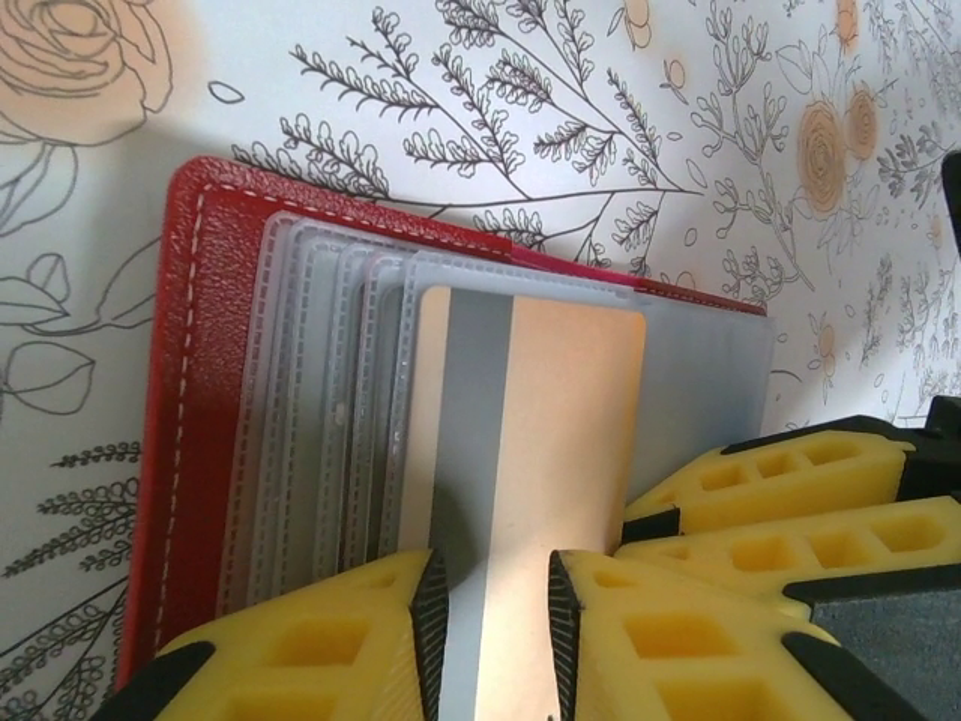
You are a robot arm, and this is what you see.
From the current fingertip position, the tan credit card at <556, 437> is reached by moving one centimetre right, one centimetre up and two centimetres forward.
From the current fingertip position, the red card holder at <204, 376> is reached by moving four centimetres left, four centimetres up and zero centimetres back.
